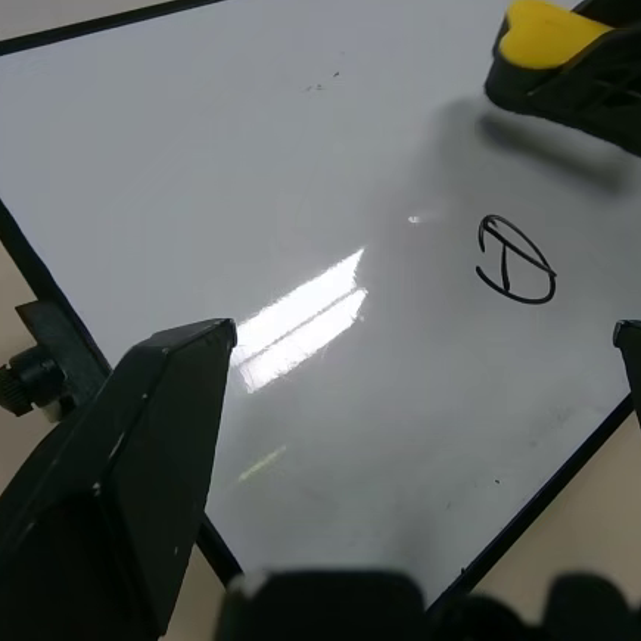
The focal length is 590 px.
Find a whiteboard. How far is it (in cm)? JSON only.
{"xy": [283, 161], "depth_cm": 18.6}
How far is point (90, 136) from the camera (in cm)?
16.7
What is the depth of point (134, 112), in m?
0.17
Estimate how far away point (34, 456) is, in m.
0.06
